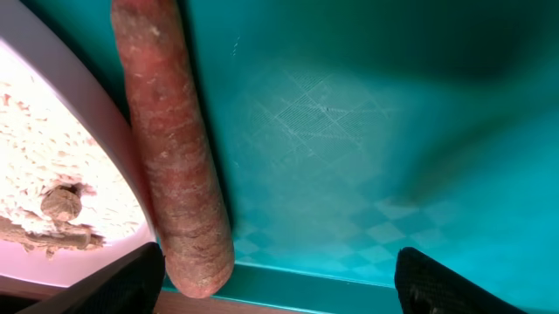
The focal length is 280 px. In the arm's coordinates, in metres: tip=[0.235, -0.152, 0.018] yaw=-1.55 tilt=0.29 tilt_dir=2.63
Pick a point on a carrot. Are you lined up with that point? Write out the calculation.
Carrot: at (189, 215)
Going straight down, the gripper lands at: (287, 204)
Offset right in the picture ≈ -0.031 m
Offset up in the picture ≈ 0.011 m (measured parallel to the ground, though from here the point appears below the landing spot)
Picture right, in the arm's axes = (cos(yaw), sin(yaw)) = (cos(-1.55), sin(-1.55)) = (0.021, -1.000)
Picture up, in the arm's axes = (-sin(yaw), cos(yaw)) = (1.000, 0.021)
Move = offset right × picture right + offset up × picture up = -0.031 × (0.021, -1.000) + 0.011 × (1.000, 0.021) = (0.010, 0.031) m
New position = tip + move = (0.235, -0.152) + (0.010, 0.031) = (0.245, -0.121) m
Distance to move = √(0.010² + 0.031²) = 0.033 m
Lined up (within 0.02 m)? 0.033 ≥ 0.02, so no
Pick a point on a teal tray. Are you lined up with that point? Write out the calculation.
Teal tray: at (381, 100)
Going straight down, the gripper lands at: (287, 204)
Offset right in the picture ≈ 0.025 m
Offset up in the picture ≈ 0.049 m
Picture right, in the arm's axes = (cos(yaw), sin(yaw)) = (cos(-1.55), sin(-1.55)) = (0.021, -1.000)
Picture up, in the arm's axes = (-sin(yaw), cos(yaw)) = (1.000, 0.021)
Move = offset right × picture right + offset up × picture up = 0.025 × (0.021, -1.000) + 0.049 × (1.000, 0.021) = (0.050, -0.024) m
New position = tip + move = (0.235, -0.152) + (0.050, -0.024) = (0.285, -0.176) m
Distance to move = √(0.050² + (-0.024)²) = 0.055 m
Lined up (within 0.02 m)? 0.055 ≥ 0.02, so no
